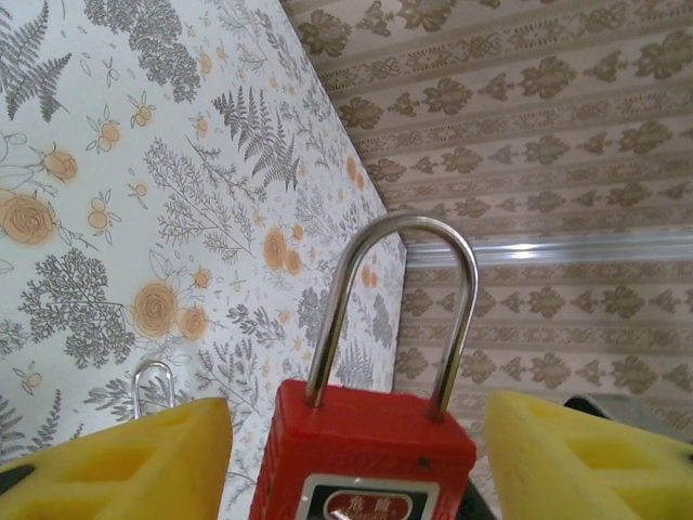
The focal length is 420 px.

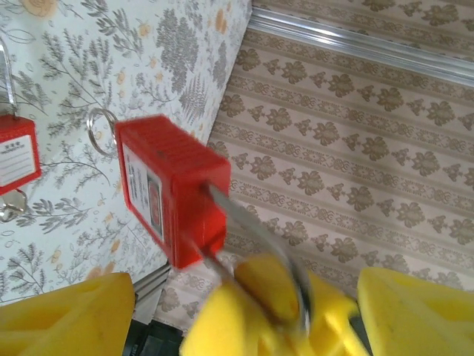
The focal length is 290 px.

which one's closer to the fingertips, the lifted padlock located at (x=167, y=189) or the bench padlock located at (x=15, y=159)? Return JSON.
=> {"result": "lifted padlock"}
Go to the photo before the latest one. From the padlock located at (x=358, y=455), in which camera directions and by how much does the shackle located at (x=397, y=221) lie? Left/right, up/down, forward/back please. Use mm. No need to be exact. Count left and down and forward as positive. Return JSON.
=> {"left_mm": -9, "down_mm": -44, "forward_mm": 20}
